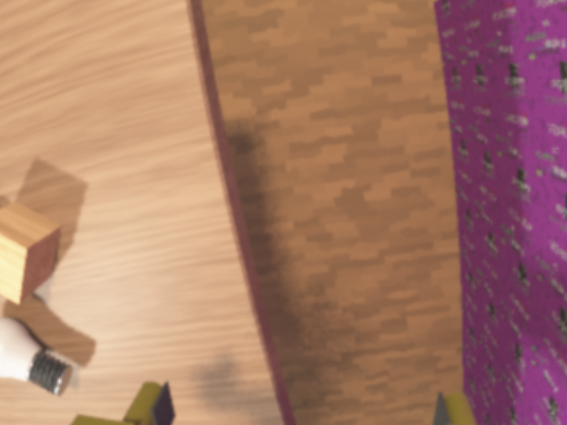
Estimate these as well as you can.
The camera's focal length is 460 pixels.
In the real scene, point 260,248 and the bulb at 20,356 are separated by 0.881 m, point to point.
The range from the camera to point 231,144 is 1.070 m.
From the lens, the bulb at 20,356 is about 0.266 m away.
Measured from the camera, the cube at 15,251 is 0.233 m away.
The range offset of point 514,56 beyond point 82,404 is 0.247 m.
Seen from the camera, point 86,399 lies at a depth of 0.311 m.
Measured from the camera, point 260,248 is 1.138 m away.
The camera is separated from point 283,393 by 0.310 m.
